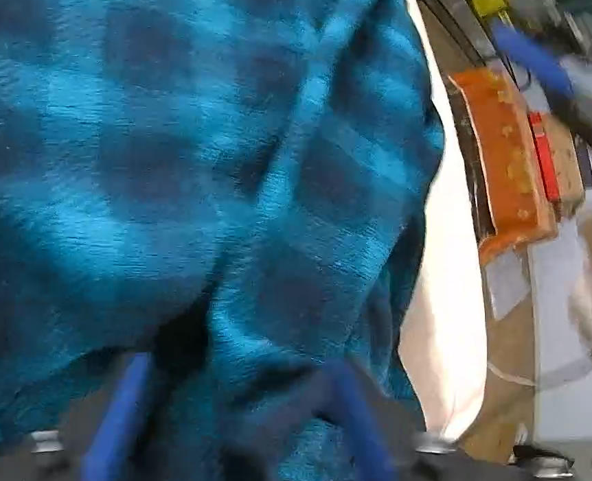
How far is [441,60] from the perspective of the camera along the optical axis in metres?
1.822

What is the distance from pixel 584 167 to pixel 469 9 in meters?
1.170

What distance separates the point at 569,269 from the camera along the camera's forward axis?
2.660 metres

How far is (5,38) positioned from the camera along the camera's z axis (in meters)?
0.083

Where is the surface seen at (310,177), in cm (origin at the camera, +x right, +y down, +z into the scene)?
(0.6, -2.4, 15.7)

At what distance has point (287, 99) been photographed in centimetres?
17.0

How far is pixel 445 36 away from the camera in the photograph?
203.0cm

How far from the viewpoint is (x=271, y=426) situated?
13.0 centimetres

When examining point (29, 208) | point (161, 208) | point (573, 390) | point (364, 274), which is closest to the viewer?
point (29, 208)

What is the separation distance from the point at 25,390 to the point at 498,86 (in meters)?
1.866

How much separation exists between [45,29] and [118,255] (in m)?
0.070

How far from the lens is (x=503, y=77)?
153.2 cm

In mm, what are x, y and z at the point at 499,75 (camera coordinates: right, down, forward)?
(882, -690, 1541)

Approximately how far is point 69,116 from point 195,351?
3.16 inches

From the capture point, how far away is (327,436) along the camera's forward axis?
0.484 feet

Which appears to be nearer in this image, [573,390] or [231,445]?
[231,445]

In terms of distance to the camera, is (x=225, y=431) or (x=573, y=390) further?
(x=573, y=390)
